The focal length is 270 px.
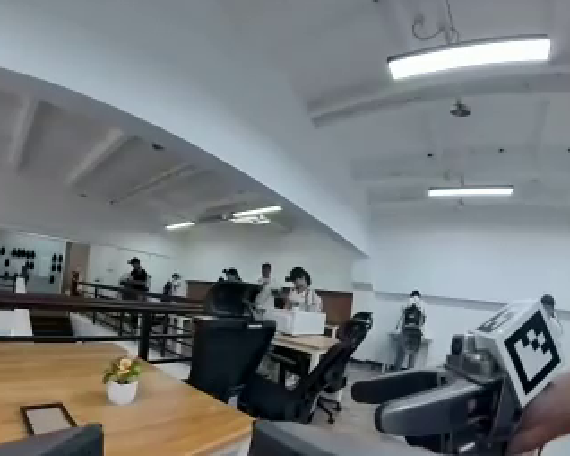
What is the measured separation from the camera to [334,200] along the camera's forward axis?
4206 millimetres

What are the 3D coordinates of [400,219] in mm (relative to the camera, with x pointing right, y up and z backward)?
(2260, 205, -5614)

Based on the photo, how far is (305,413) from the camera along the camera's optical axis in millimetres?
1471

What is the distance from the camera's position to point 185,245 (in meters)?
5.634

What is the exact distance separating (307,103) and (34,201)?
536.3 centimetres

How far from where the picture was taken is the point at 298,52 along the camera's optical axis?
2.818 meters

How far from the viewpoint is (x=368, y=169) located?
4893 millimetres

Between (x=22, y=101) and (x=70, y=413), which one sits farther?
(x=22, y=101)

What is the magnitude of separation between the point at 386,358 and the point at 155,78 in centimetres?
542.8

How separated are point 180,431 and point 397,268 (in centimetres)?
540.2

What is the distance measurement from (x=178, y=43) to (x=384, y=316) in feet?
17.068

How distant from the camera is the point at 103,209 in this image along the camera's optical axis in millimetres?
4968

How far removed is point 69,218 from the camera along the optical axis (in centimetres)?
447.7

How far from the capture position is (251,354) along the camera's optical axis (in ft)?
3.915

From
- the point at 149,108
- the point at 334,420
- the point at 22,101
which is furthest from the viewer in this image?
the point at 22,101

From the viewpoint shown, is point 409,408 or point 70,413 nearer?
point 409,408

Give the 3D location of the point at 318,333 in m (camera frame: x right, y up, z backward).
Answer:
(0.416, -1.139, -2.985)

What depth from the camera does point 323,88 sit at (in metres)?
3.343

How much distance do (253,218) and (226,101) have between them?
3.645 meters

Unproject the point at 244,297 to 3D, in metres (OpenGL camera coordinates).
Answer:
(-0.168, -0.303, -1.176)

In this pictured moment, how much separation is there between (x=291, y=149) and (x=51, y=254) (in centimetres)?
489.4

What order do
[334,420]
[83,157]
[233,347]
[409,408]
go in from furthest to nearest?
[83,157], [334,420], [233,347], [409,408]

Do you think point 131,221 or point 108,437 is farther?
point 131,221
